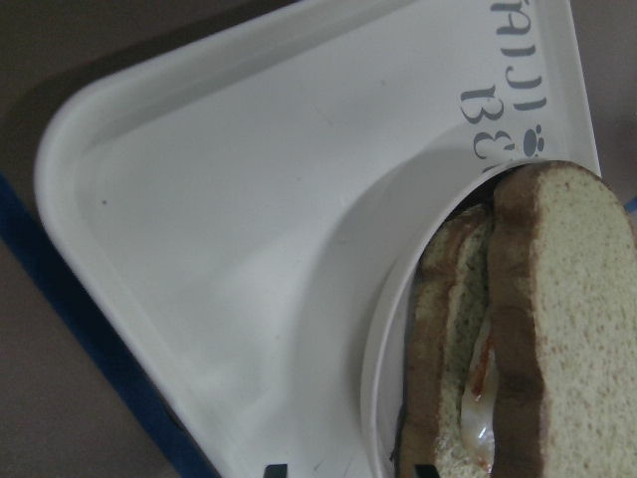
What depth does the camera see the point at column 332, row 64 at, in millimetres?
about 181 millimetres
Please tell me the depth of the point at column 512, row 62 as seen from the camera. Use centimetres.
about 23.7 centimetres
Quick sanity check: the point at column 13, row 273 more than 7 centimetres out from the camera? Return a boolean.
true
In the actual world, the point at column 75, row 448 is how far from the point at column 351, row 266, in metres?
about 0.118 metres
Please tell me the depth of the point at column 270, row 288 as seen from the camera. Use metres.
about 0.176 metres
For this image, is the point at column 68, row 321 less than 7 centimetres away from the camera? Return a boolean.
false
